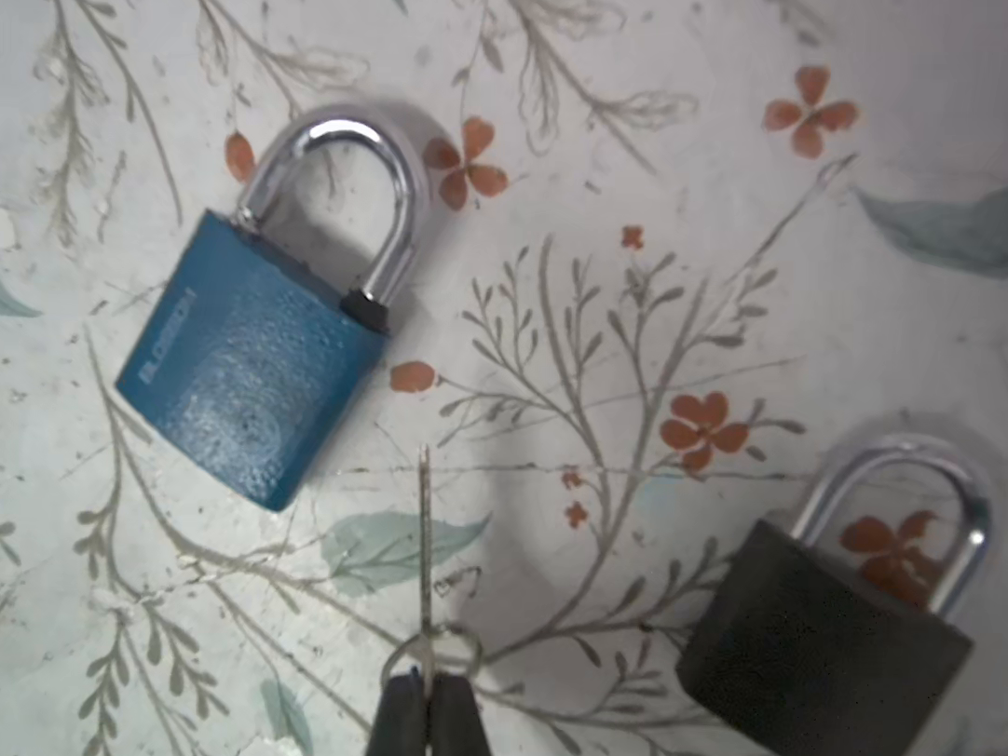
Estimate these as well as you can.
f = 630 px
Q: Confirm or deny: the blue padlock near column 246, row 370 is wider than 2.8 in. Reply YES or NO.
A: NO
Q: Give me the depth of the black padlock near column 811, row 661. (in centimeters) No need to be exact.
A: About 9 cm
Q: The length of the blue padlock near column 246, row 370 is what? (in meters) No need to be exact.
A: About 0.06 m
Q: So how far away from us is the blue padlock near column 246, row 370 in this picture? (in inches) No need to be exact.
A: About 4 in
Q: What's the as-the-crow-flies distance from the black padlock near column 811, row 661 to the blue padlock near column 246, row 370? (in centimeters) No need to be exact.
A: About 10 cm
